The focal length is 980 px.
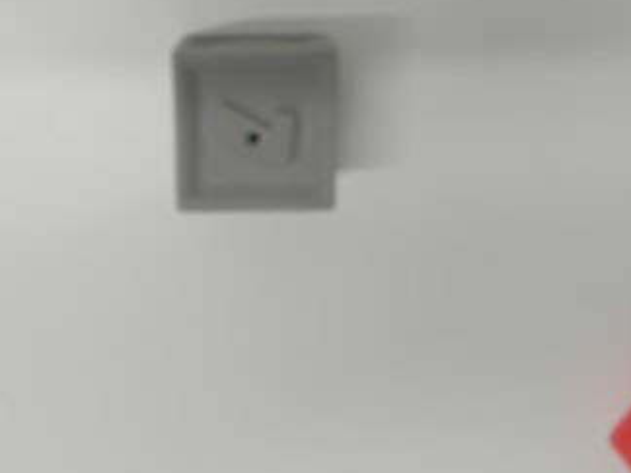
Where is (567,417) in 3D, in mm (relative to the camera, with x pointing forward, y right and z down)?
(421, 105, 76)

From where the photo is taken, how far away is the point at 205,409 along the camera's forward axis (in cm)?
41.1

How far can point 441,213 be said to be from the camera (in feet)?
1.292

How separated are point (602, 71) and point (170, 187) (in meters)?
0.170

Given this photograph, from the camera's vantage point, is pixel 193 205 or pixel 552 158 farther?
pixel 552 158

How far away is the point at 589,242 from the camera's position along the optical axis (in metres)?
0.400

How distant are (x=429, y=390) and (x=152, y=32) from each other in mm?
184

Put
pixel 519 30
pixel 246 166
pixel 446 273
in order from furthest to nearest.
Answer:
pixel 446 273 → pixel 519 30 → pixel 246 166

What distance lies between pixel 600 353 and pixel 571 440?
4.1 cm

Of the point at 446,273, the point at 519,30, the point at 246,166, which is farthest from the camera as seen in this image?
the point at 446,273

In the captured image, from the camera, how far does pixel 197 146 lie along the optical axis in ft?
1.077

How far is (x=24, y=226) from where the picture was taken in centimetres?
38.6

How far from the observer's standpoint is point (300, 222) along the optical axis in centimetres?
39.1

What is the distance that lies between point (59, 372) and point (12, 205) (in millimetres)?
73

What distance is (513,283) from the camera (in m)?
0.403

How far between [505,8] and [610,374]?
0.512 ft

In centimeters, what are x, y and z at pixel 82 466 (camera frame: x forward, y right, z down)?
(41.5, -10.0, 9.8)

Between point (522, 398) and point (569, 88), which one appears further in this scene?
point (522, 398)

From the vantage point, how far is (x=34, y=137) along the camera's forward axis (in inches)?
14.82

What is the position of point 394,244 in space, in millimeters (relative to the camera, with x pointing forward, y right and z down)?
(396, 31, 3)

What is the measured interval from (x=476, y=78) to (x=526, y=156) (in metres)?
0.037

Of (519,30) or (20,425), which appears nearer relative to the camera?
(519,30)

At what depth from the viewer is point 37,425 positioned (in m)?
0.409
